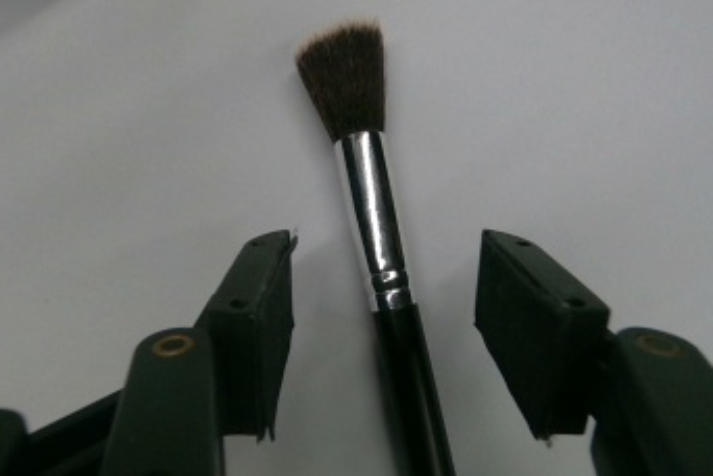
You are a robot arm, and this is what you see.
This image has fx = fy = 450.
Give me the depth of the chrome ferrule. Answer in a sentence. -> Measured from the camera, the chrome ferrule is 12.1cm away.
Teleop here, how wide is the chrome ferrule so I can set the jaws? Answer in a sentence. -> The real width of the chrome ferrule is roughly 1.2cm.
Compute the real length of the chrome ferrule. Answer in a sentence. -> The length of the chrome ferrule is about 4.7cm.
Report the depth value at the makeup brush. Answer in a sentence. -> The camera sees the makeup brush at a depth of 12.4cm.
